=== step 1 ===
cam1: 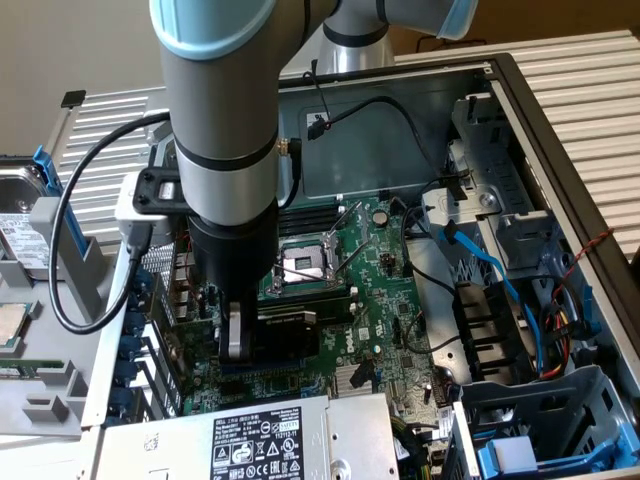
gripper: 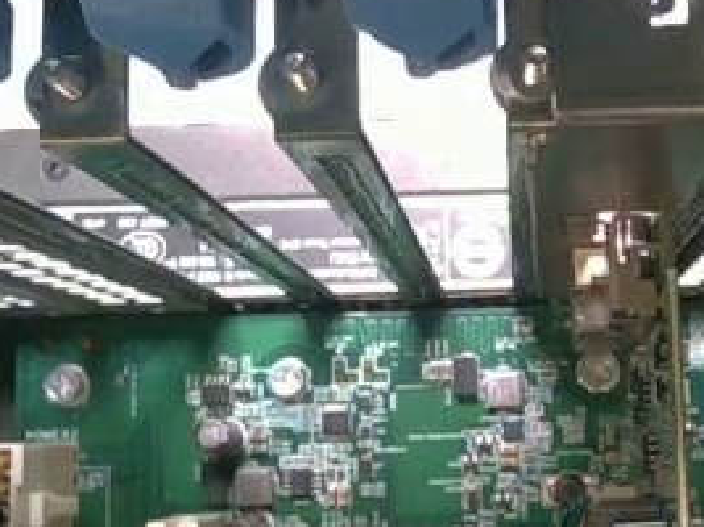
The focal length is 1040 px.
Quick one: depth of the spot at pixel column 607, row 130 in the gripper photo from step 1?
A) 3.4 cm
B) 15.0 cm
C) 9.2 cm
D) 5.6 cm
C) 9.2 cm

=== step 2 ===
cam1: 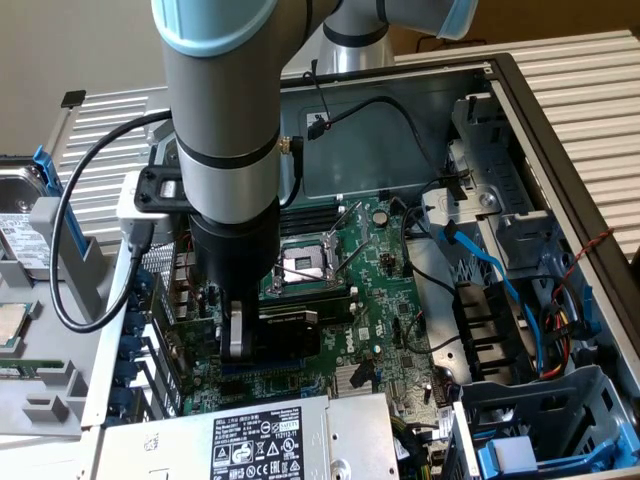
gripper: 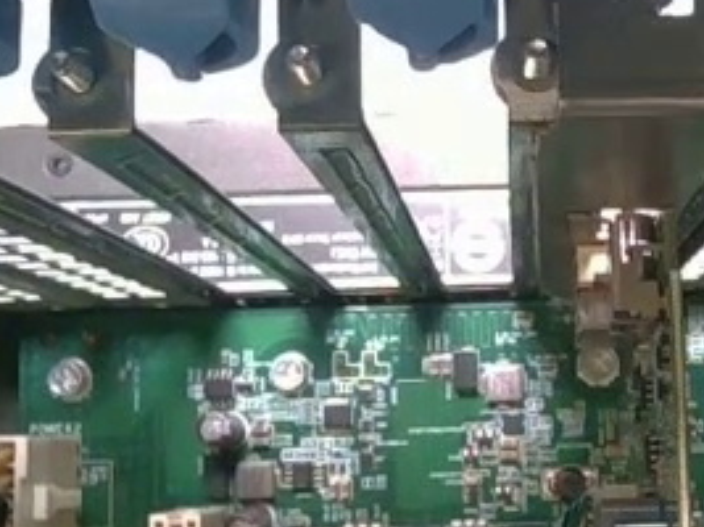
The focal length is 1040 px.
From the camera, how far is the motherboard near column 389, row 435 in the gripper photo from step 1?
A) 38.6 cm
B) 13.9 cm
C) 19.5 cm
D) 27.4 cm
C) 19.5 cm

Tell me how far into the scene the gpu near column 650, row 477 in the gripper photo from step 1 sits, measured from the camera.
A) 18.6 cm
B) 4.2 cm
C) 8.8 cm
A) 18.6 cm

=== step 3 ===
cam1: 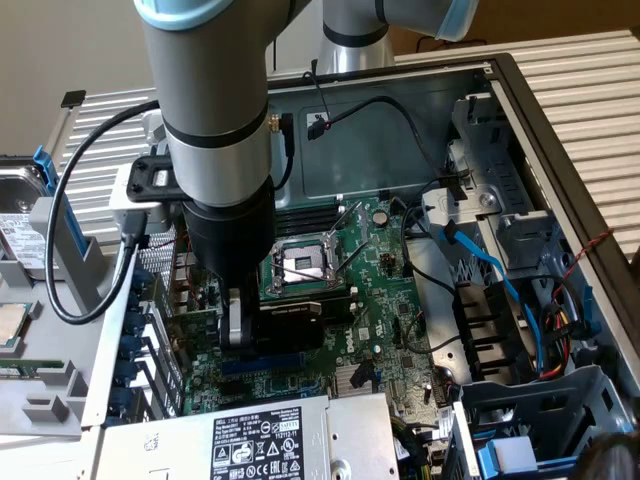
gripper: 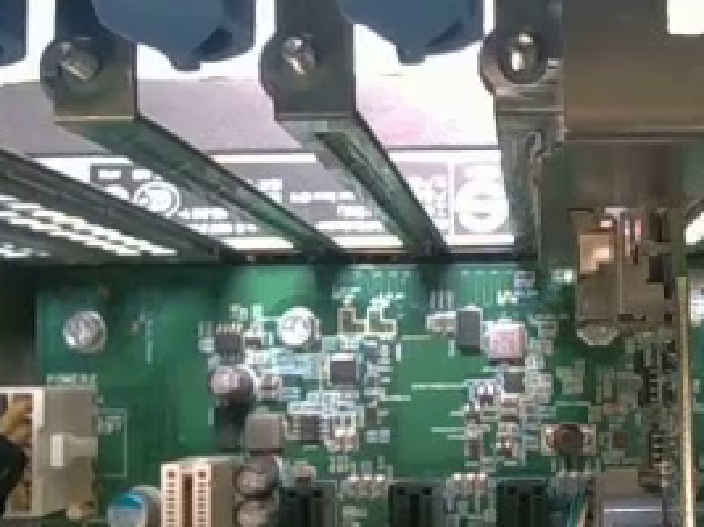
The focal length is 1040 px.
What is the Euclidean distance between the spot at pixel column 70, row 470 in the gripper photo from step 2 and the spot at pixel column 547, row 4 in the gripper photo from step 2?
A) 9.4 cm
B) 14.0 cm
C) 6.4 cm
B) 14.0 cm

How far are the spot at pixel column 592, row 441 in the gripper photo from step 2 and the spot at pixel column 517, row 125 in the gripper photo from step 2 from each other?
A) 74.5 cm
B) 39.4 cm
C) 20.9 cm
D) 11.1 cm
D) 11.1 cm

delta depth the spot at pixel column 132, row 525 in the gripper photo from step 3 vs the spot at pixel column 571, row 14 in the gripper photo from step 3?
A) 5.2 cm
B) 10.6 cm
B) 10.6 cm

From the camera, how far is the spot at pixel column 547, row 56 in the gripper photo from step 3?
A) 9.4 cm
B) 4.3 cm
A) 9.4 cm

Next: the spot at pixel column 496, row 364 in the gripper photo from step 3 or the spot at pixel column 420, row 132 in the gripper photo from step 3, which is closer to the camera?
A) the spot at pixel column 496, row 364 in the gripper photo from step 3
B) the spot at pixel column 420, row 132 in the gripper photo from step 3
B) the spot at pixel column 420, row 132 in the gripper photo from step 3

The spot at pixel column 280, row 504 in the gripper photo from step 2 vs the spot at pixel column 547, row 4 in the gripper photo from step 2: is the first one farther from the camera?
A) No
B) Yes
B) Yes

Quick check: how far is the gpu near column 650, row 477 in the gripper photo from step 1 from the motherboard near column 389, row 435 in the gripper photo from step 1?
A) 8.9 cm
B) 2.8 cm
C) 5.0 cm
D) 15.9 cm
C) 5.0 cm

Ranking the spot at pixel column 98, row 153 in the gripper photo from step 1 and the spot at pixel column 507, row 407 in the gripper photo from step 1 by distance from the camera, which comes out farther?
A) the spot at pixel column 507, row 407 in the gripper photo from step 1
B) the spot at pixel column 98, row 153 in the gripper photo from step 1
A) the spot at pixel column 507, row 407 in the gripper photo from step 1

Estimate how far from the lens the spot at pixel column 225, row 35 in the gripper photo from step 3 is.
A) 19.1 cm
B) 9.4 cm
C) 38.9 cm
B) 9.4 cm

